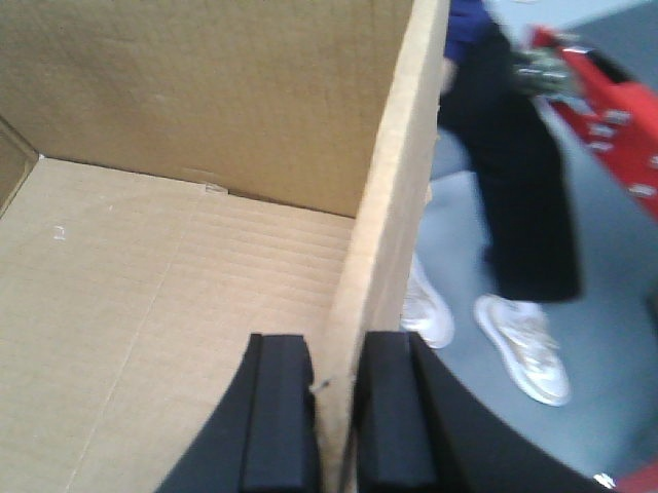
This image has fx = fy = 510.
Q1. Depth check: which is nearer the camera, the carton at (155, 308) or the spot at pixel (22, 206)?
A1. the carton at (155, 308)

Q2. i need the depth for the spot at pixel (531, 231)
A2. ~38.6 inches

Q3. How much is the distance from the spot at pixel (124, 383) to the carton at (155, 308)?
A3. ~1.8 inches

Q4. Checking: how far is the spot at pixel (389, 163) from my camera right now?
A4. ~4.4 inches

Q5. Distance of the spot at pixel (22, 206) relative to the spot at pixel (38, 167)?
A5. ~1.3 inches

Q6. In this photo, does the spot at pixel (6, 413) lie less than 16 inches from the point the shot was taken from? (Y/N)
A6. Y

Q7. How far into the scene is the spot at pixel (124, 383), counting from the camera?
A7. ~11.5 inches

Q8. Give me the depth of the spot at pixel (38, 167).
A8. ~14.8 inches

